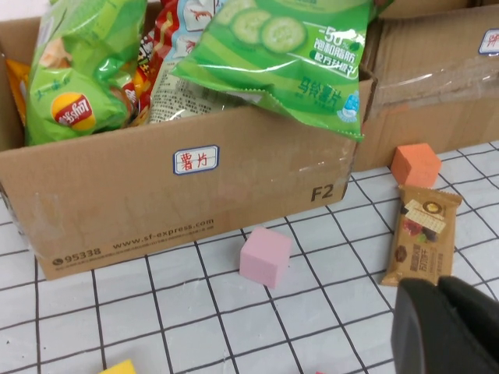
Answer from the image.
What's the orange cube at <416, 165>'s width?
A: 51 mm
B: 32 mm
A
Nearer to camera: the orange cube at <416, 165>, or the chip bag at <82, 95>?
A: the orange cube
B: the chip bag
B
Give me the direct distance from the orange cube at <416, 165> to the chip bag at <82, 95>.
A: 159 mm
B: 346 mm
C: 73 mm
D: 34 mm
B
